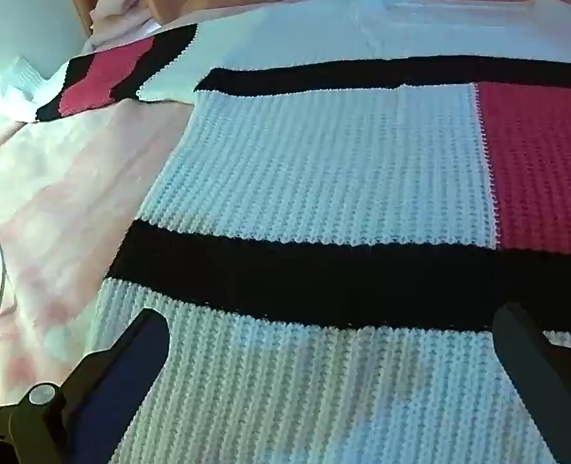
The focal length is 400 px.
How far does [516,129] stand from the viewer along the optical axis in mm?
233

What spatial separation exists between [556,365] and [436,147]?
196 mm

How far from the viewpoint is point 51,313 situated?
24.0 cm

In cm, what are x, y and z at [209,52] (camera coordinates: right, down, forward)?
(-8.6, -19.1, 39.5)

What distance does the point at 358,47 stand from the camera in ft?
1.120

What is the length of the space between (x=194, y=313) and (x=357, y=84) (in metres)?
0.215

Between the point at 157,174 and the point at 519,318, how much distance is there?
27.4cm

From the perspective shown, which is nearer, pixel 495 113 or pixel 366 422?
pixel 366 422

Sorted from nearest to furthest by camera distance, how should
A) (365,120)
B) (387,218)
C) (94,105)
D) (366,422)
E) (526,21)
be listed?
(366,422) < (387,218) < (365,120) < (526,21) < (94,105)

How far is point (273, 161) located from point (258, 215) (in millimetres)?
48

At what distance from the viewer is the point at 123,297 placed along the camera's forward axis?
0.223 metres

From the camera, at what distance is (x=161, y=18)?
1.565ft

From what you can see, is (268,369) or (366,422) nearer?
(366,422)

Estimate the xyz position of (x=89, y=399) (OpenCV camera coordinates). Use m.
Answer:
(-0.043, 0.036, 0.073)

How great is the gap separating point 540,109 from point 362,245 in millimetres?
175

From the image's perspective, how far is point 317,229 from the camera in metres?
0.224

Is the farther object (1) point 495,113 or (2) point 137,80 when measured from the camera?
(2) point 137,80

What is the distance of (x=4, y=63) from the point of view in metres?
0.454

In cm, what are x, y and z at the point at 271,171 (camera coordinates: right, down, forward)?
(-1.0, -4.0, 26.2)

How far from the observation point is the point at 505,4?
14.10 inches

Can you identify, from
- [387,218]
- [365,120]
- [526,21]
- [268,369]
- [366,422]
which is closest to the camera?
[366,422]

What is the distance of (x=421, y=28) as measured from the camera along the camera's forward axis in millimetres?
344

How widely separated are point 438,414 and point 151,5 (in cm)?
54.9
